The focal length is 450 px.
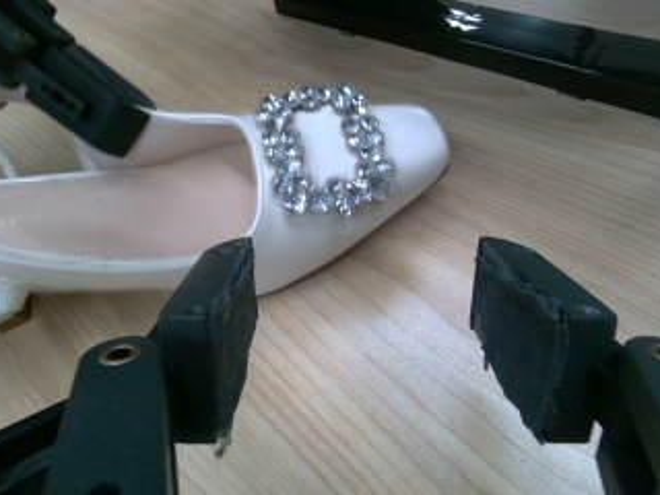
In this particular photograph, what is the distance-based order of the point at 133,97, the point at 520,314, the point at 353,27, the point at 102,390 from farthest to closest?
the point at 353,27
the point at 133,97
the point at 520,314
the point at 102,390

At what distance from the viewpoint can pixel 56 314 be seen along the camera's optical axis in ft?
0.662

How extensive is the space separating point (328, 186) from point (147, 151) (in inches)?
3.07

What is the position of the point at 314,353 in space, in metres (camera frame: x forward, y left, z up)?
(0.162, 0.006, -0.038)

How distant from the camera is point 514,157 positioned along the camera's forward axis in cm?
18.5

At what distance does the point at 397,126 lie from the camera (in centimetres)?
17.0

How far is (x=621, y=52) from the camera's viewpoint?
18.5cm

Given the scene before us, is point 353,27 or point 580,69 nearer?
point 580,69

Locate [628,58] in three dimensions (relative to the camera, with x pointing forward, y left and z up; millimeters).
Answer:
(182, -122, 77)

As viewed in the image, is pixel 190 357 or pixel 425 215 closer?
pixel 190 357

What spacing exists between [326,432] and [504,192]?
112mm

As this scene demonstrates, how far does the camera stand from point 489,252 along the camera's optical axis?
9.4cm

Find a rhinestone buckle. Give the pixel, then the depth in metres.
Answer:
(326,149), 0.158 metres

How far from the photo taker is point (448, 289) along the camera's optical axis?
6.37 inches

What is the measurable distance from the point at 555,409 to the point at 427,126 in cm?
12.7

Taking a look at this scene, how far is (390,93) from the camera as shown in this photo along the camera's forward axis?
0.224m

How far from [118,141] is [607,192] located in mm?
184

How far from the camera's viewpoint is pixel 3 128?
0.985 ft
